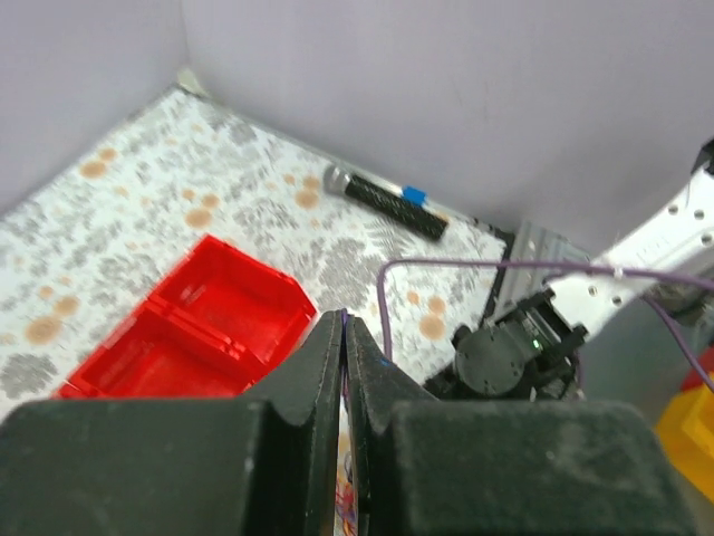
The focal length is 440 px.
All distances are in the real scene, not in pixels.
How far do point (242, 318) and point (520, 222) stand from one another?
52.3 centimetres

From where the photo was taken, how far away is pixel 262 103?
85.8cm

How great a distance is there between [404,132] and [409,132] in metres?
0.01

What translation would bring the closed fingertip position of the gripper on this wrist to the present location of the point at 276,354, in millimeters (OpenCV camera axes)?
(-90, 86, 404)

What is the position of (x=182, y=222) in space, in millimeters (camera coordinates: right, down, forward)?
(-262, -78, 690)

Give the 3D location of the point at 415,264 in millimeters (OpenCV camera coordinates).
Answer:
(111, -13, 721)

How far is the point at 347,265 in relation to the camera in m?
0.70

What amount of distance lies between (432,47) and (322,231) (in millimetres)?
322

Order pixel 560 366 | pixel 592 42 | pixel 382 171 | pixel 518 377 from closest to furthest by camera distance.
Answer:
1. pixel 518 377
2. pixel 560 366
3. pixel 592 42
4. pixel 382 171

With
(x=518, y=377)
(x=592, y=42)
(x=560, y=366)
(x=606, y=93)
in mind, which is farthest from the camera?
(x=606, y=93)

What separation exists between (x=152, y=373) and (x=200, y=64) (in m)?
0.64

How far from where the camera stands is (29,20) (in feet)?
1.83

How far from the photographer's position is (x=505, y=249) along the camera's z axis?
2.564ft

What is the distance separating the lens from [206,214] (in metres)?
0.71

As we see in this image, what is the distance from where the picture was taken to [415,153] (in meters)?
0.78

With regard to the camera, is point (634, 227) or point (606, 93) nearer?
point (606, 93)

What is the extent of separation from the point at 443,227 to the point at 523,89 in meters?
0.24

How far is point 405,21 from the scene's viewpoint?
627 millimetres

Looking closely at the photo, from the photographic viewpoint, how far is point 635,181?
65.1cm

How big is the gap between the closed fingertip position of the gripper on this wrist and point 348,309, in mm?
505

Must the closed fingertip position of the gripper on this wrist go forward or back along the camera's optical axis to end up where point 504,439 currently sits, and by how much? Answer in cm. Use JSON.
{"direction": "back", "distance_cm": 11.7}

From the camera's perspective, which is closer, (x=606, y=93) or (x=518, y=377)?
(x=518, y=377)

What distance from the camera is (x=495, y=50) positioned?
60.1 centimetres

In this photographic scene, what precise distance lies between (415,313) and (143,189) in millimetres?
483

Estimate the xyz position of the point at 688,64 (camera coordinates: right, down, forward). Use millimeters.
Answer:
(405, -247, 515)

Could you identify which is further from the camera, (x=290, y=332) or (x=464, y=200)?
(x=464, y=200)

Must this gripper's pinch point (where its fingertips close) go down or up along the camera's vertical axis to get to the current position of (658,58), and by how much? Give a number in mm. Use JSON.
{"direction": "up", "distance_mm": 276}
